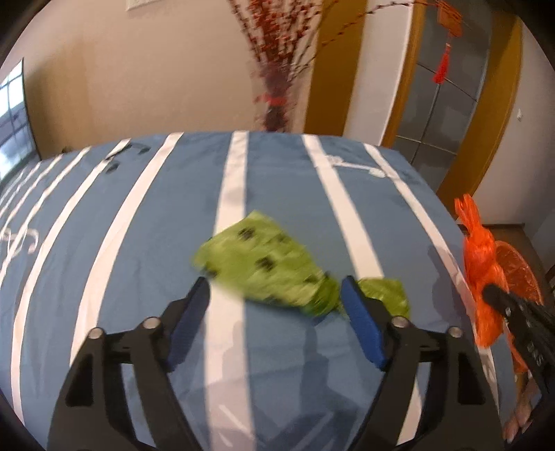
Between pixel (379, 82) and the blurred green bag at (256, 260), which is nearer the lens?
blurred green bag at (256, 260)
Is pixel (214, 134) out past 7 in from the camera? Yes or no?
Yes.
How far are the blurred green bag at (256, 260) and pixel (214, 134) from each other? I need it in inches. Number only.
11.9
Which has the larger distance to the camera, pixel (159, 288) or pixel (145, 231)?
pixel (145, 231)
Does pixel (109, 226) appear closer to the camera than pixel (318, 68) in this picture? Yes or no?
Yes.
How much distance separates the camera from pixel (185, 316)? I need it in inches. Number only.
2.9
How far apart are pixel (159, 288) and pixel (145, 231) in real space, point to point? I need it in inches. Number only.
2.9
